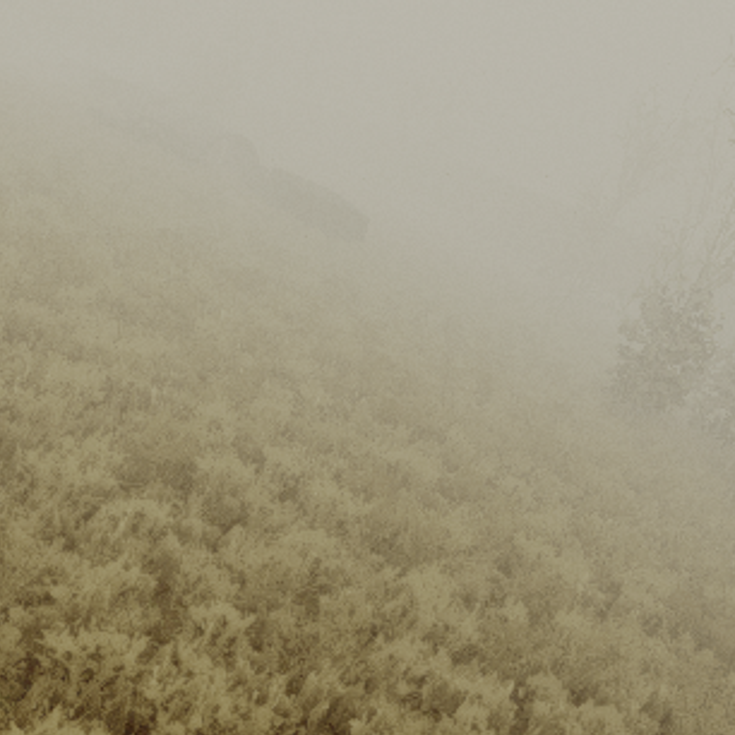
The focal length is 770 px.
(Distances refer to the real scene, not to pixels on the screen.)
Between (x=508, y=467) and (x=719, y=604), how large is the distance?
379 centimetres

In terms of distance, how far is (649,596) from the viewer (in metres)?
9.04

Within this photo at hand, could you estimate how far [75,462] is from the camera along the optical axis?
6.01m

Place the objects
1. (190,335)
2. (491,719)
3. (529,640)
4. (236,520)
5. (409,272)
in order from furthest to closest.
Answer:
(409,272), (190,335), (236,520), (529,640), (491,719)

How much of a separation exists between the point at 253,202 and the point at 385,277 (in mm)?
5496

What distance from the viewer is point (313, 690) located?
544 cm

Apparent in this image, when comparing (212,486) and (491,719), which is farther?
(212,486)

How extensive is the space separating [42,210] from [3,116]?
322 inches

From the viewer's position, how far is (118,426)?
7549mm

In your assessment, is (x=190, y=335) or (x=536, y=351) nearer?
(x=190, y=335)

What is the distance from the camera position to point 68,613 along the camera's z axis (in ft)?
16.4

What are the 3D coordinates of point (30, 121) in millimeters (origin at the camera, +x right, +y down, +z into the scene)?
(-10647, -7775, 23559)

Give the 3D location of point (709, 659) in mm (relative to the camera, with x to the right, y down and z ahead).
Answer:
(3406, 2908, 7923)

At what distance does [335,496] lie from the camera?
301 inches

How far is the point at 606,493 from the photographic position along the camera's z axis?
11.6 metres

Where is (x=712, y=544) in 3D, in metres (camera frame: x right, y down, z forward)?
(5.49, 2.81, 12.65)

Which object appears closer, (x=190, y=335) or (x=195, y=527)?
(x=195, y=527)

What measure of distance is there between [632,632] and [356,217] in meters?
21.8

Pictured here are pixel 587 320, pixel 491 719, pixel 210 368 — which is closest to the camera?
pixel 491 719

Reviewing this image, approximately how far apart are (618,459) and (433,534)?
718 centimetres
